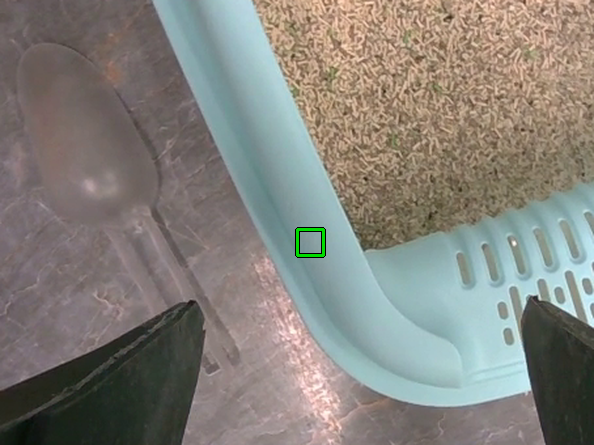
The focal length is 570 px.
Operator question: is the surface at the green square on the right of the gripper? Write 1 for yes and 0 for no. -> 0
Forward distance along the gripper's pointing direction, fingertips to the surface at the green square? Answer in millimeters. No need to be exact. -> 74 mm
